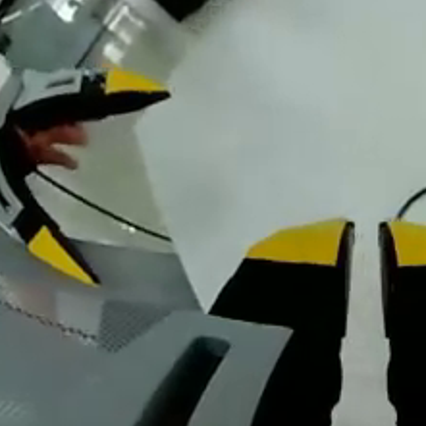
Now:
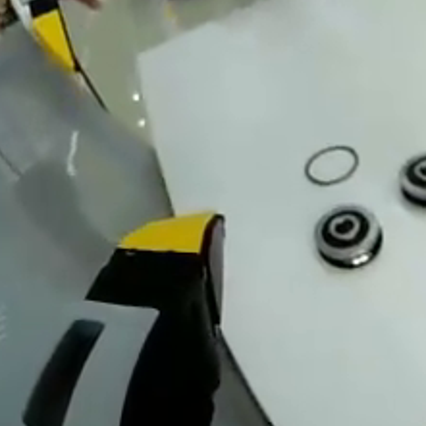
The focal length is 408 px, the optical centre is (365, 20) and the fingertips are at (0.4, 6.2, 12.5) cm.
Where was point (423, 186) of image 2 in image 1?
out of view
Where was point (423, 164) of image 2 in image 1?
out of view
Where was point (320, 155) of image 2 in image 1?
[411, 206]
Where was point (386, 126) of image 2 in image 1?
out of view
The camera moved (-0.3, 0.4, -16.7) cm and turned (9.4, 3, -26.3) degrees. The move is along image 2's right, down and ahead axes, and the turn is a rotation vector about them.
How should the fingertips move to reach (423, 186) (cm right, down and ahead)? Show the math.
In image 1: out of view, so can't triangulate
Estimated depth ≈ 25.7 cm
Right of the camera ≈ 3.9 cm
Down from the camera ≈ 11.1 cm
Offset = (right, down, depth) - fingertips = (3.9, 11.1, 25.7) - (0.4, 6.2, 12.5) = (3.5, 4.9, 13.2) cm
Between the fingers? no
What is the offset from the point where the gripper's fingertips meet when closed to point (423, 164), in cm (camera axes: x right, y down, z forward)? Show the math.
In image 1: out of view, so can't triangulate
Estimated depth ≈ 27.1 cm
Right of the camera ≈ 4.0 cm
Down from the camera ≈ 10.1 cm
Offset = (right, down, depth) - fingertips = (4.0, 10.1, 27.1) - (0.4, 6.2, 12.5) = (3.6, 3.9, 14.6) cm
Between the fingers? no
